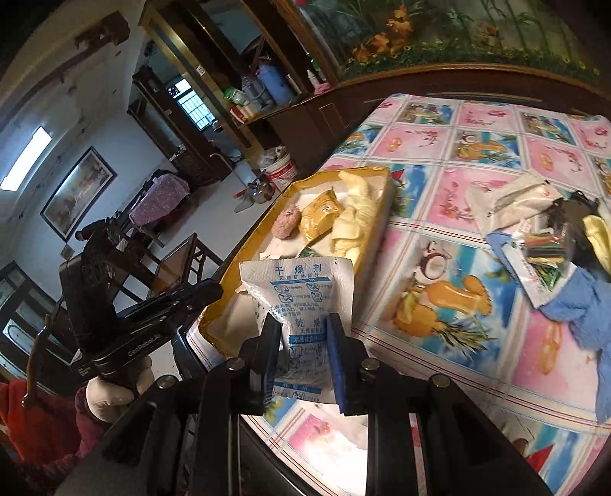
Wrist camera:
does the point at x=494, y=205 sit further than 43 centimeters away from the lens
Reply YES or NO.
NO
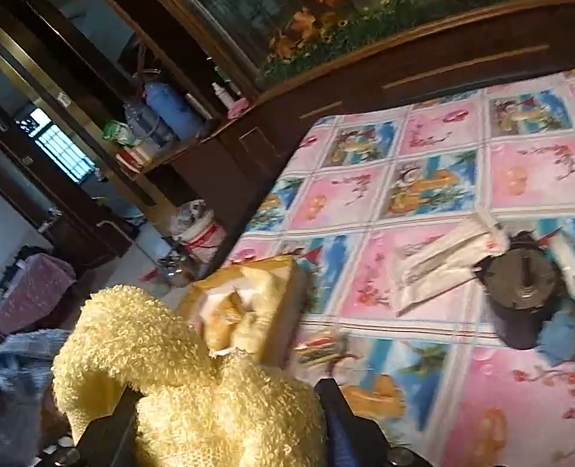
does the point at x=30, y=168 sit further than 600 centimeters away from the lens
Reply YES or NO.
NO
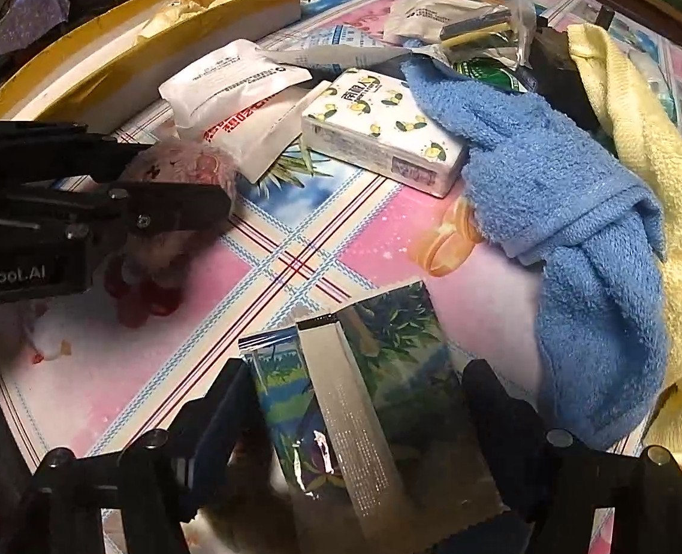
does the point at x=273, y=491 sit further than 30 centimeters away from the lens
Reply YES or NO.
NO
